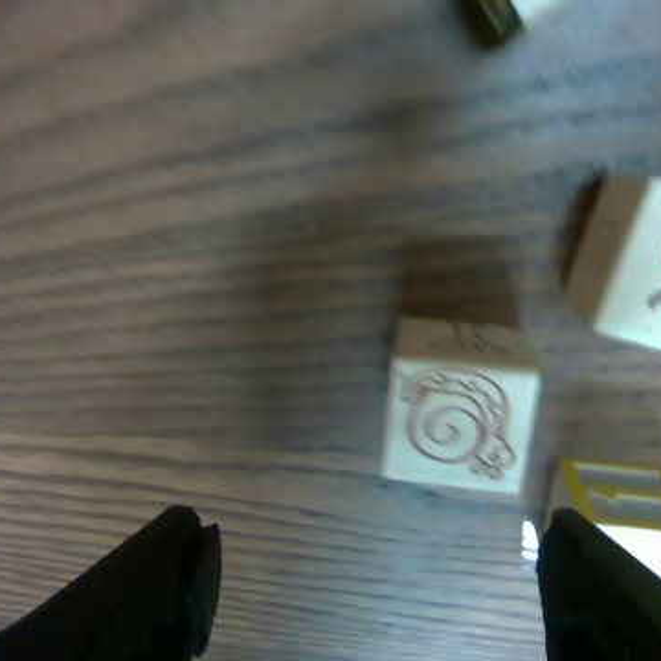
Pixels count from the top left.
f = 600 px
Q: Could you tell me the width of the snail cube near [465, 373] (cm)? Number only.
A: 3.0
